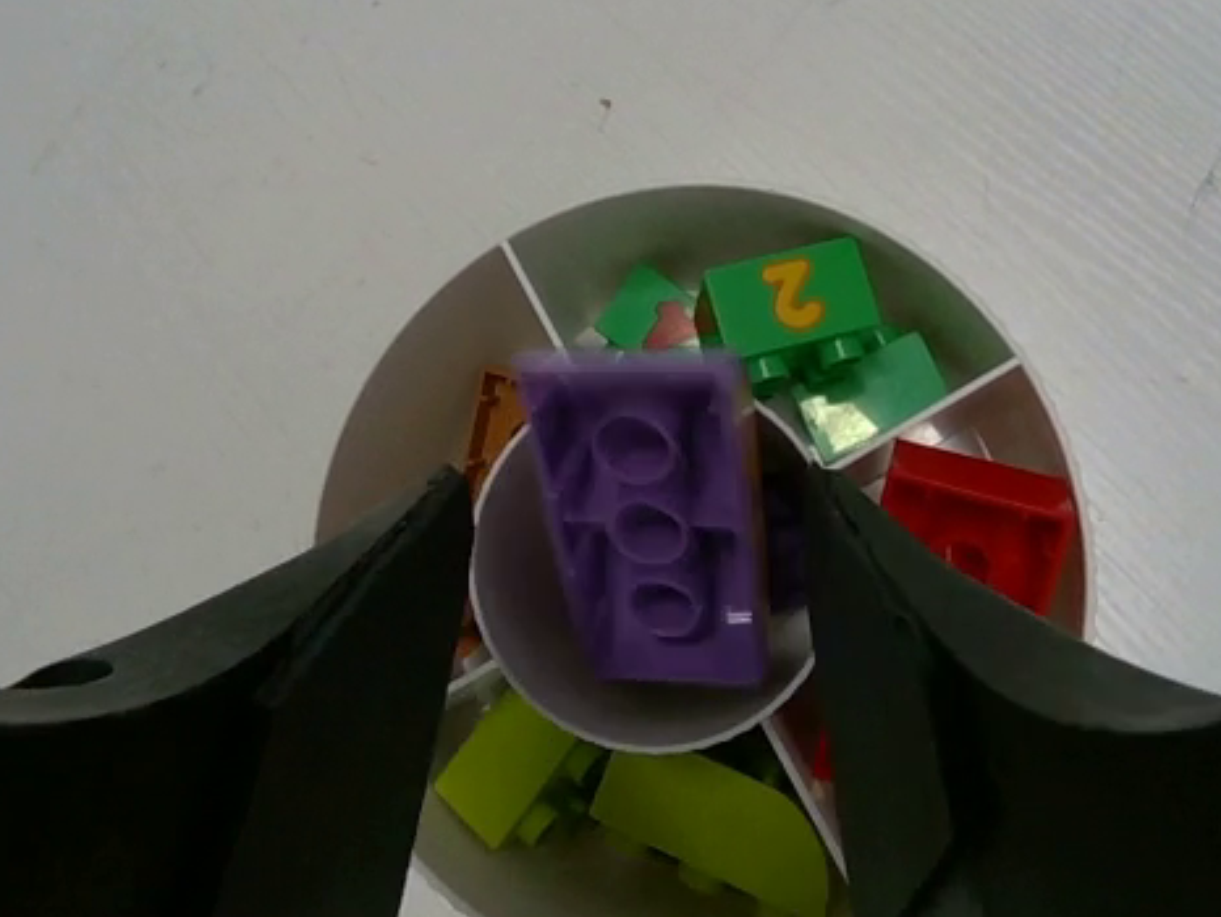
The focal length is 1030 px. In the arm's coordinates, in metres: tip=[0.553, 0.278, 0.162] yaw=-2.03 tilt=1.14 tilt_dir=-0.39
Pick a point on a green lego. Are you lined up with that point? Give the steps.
Green lego: at (716, 821)
Where the gripper would land if lowered vertically: (636, 493)
Error right in the picture ≈ 0.005 m
Error up in the picture ≈ -0.053 m
Picture right, in the arm's axes = (cos(yaw), sin(yaw)) = (cos(-2.03), sin(-2.03)) = (-0.443, -0.896)
Picture up, in the arm's axes = (-sin(yaw), cos(yaw)) = (0.896, -0.443)
Move = error right × picture right + error up × picture up = 0.005 × (-0.443, -0.896) + (-0.053) × (0.896, -0.443) = (-0.050, 0.019) m
Goal = tip + move = (0.553, 0.278) + (-0.050, 0.019) = (0.503, 0.297) m
Length of the move = √((-0.050)² + 0.019²) = 0.053 m
Lined up (within 0.02 m)? 0.053 ≥ 0.02, so no
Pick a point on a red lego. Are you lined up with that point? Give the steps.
Red lego: at (996, 520)
Where the gripper would land if lowered vertically: (636, 493)
Error right in the picture ≈ 0.057 m
Error up in the picture ≈ 0.000 m
Picture right, in the arm's axes = (cos(yaw), sin(yaw)) = (cos(-2.03), sin(-2.03)) = (-0.443, -0.896)
Picture up, in the arm's axes = (-sin(yaw), cos(yaw)) = (0.896, -0.443)
Move = error right × picture right + error up × picture up = 0.057 × (-0.443, -0.896) + 0.000 × (0.896, -0.443) = (-0.025, -0.051) m
Goal = tip + move = (0.553, 0.278) + (-0.025, -0.051) = (0.528, 0.227) m
Length of the move = √((-0.025)² + (-0.051)²) = 0.057 m
Lined up (within 0.02 m)? 0.057 ≥ 0.02, so no
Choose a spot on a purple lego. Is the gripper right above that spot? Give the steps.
Purple lego: at (640, 436)
Where the gripper would land if lowered vertically: (636, 493)
Error right in the picture ≈ 0.002 m
Error up in the picture ≈ 0.007 m
Picture right, in the arm's axes = (cos(yaw), sin(yaw)) = (cos(-2.03), sin(-2.03)) = (-0.443, -0.896)
Picture up, in the arm's axes = (-sin(yaw), cos(yaw)) = (0.896, -0.443)
Move = error right × picture right + error up × picture up = 0.002 × (-0.443, -0.896) + 0.007 × (0.896, -0.443) = (0.005, -0.005) m
Goal = tip + move = (0.553, 0.278) + (0.005, -0.005) = (0.558, 0.273) m
Length of the move = √(0.005² + (-0.005)²) = 0.007 m
Lined up (within 0.02 m)? 0.007 < 0.02, so yes
